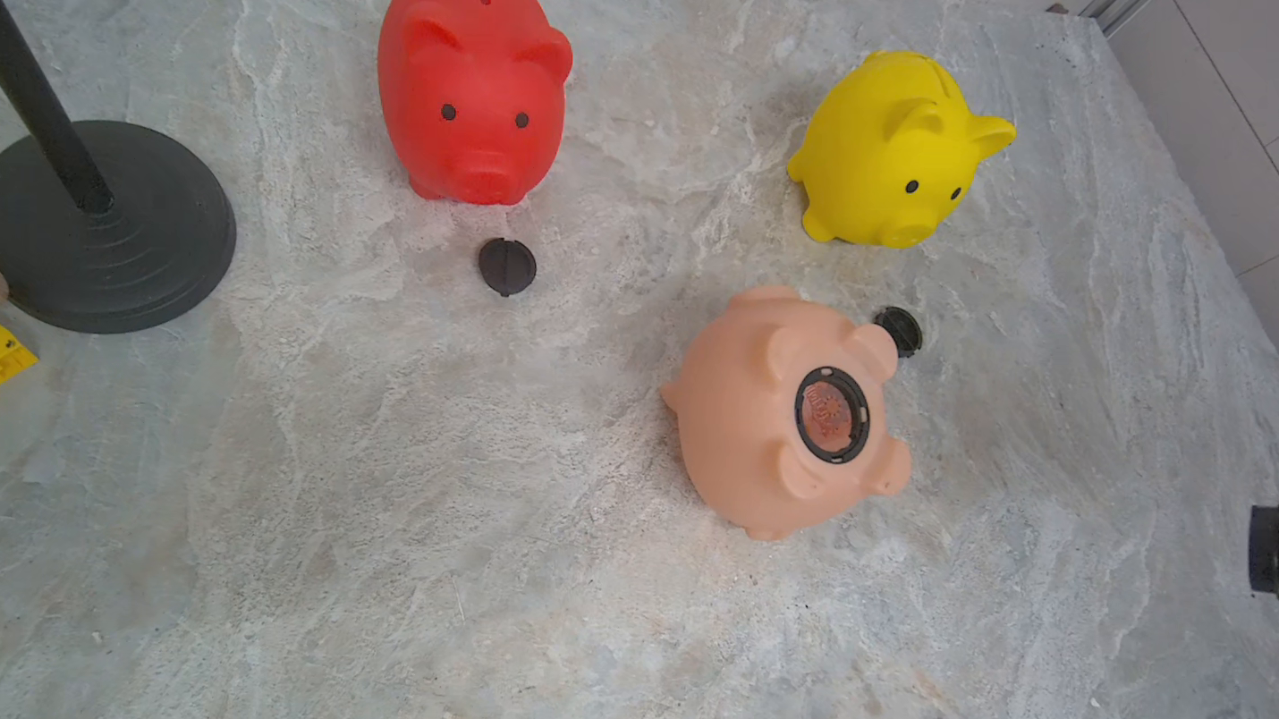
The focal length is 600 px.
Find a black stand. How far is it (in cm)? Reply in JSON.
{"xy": [99, 217], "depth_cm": 29.1}
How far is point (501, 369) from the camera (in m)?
0.341
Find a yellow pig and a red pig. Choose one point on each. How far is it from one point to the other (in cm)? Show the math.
Yellow pig: pixel (892, 150), depth ~ 37.5 cm
Red pig: pixel (475, 61), depth ~ 29.4 cm
Gap in the image plane ~ 24.7 cm
Depth gap = 37.5 - 29.4 = 8.1 cm
Distance = sqrt(gap in the image plane**2 + depth gap**2) = sqrt(24.7**2 + 8.1**2) = 26.0 cm
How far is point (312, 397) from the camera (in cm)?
30.9
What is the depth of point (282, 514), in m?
0.288
